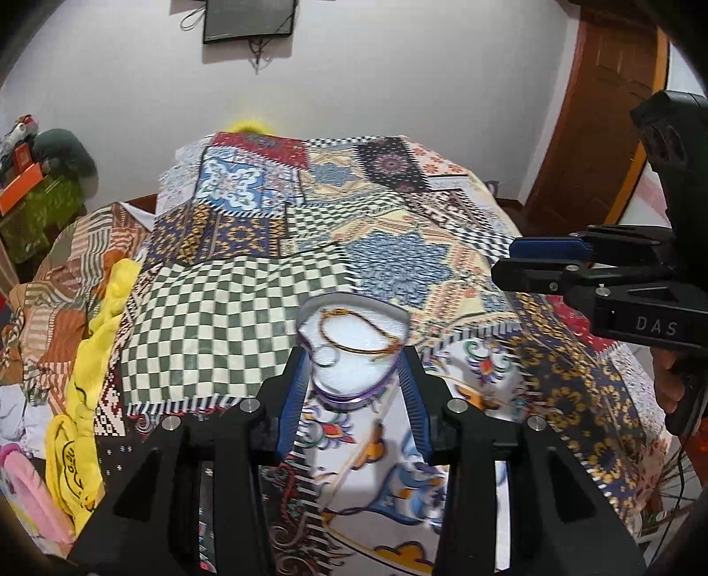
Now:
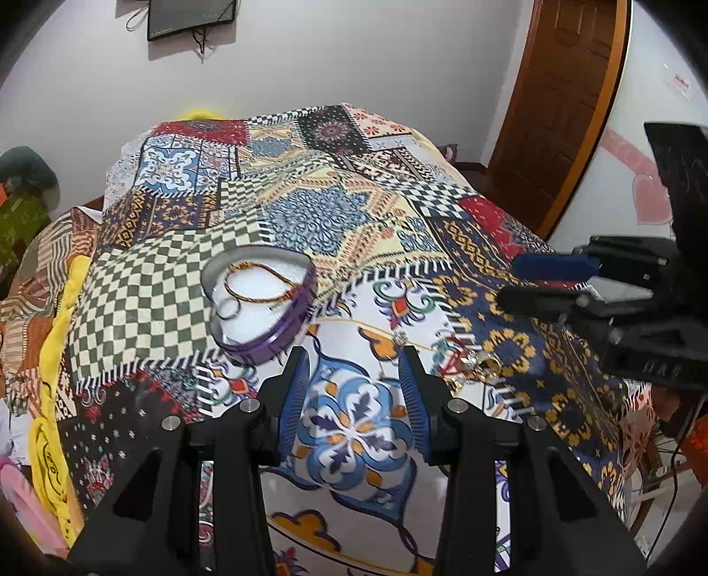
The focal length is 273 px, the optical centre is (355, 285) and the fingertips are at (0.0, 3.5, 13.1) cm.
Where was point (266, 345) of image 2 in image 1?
[368, 396]
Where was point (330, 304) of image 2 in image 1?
[422, 358]
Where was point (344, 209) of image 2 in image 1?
[425, 260]
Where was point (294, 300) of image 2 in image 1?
[395, 355]
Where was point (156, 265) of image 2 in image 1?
[232, 293]
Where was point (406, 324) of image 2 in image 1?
[491, 382]
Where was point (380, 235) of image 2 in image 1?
[463, 294]
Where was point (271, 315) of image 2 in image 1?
[371, 367]
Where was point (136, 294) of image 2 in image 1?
[209, 323]
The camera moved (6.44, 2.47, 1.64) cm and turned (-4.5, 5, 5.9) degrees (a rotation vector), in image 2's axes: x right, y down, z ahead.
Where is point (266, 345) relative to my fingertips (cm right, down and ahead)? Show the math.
In image 1: (368, 396)
Lens distortion: too large to triangulate
Depth by eye ≈ 18.9 cm
Right of the camera ≈ -6.5 cm
Down from the camera ≈ 4.4 cm
Offset = (right, down, depth) − fingertips = (-6.5, 4.4, 18.9) − (0.0, 3.5, 13.1) = (-6.5, 0.9, 5.8) cm
Between the fingers? no
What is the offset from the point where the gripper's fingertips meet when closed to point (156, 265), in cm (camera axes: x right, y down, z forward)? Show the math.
In image 1: (232, 293)
Lens distortion: too large to triangulate
Depth by eye ≈ 24.1 cm
Right of the camera ≈ -21.8 cm
Down from the camera ≈ -2.2 cm
Offset = (right, down, depth) − fingertips = (-21.8, -2.2, 24.1) − (0.0, 3.5, 13.1) = (-21.8, -5.7, 11.0) cm
Between the fingers? no
